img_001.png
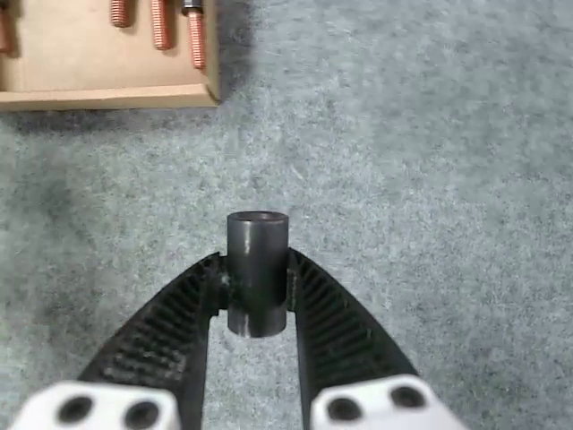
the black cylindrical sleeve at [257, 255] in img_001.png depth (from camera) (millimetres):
123
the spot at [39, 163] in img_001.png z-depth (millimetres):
263
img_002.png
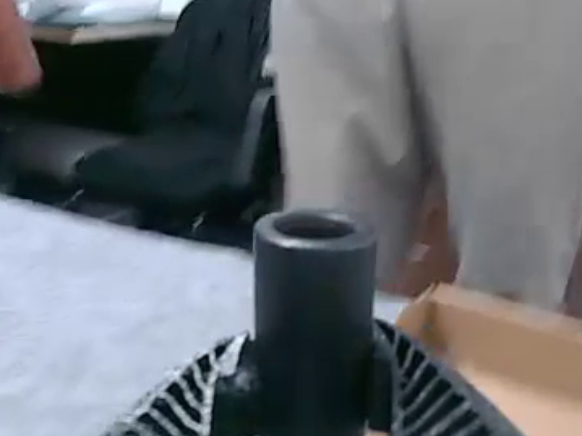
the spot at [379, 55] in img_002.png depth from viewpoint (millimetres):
603
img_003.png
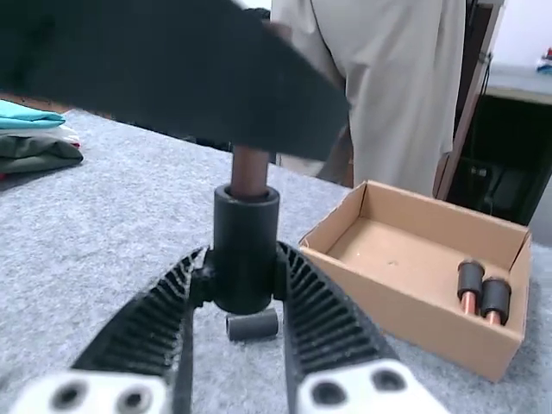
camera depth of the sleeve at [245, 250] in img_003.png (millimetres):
113
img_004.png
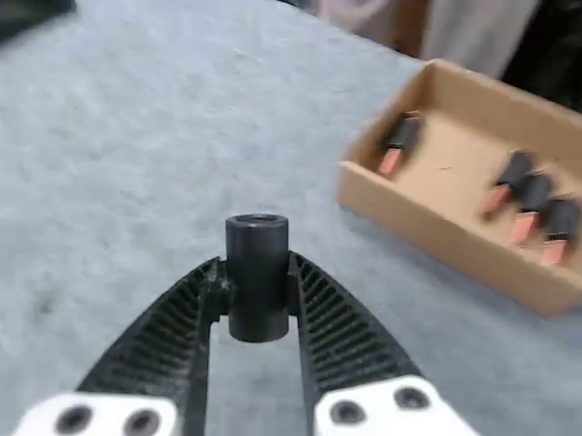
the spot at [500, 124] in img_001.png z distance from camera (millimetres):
248
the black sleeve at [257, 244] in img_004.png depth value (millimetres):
124
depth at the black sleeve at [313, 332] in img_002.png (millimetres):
110
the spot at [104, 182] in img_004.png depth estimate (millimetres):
303
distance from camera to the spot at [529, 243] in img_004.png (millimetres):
278
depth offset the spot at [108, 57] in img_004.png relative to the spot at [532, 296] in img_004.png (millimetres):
145
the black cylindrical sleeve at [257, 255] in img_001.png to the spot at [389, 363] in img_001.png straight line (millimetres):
50
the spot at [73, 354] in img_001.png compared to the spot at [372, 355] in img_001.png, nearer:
spot at [372, 355] in img_001.png
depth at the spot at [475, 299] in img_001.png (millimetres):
262
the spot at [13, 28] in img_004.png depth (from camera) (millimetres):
409
